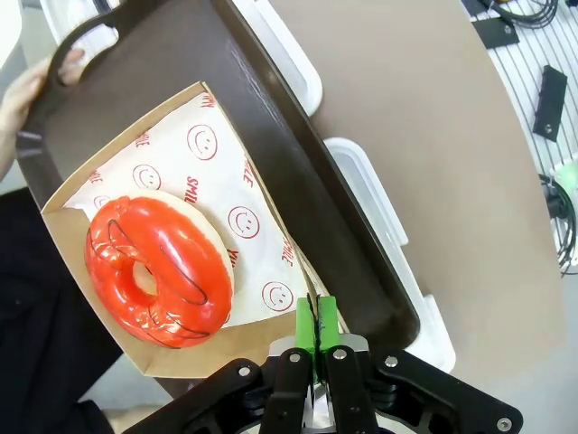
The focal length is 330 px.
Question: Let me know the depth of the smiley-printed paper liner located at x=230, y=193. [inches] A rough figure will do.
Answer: I'd say 6 in.

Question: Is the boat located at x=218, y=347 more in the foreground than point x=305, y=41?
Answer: Yes.

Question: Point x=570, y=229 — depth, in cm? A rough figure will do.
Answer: The camera is 51 cm from point x=570, y=229.

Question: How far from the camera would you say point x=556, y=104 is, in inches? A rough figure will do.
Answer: Maybe 18 in.

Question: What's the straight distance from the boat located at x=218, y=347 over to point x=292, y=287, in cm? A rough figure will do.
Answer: Just about 7 cm.

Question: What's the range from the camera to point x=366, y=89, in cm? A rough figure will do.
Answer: About 42 cm from the camera.

